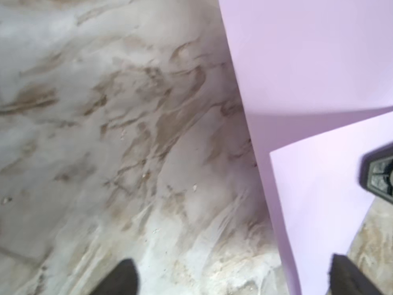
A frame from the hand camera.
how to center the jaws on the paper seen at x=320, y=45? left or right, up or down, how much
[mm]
Aligning the claw with the paper seen at x=320, y=45 in the tool frame takes 47 mm to the right and 58 mm up.
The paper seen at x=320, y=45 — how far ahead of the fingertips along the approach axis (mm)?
Projected onto the approach axis, the distance from the fingertips to the paper seen at x=320, y=45 comes to 80 mm.
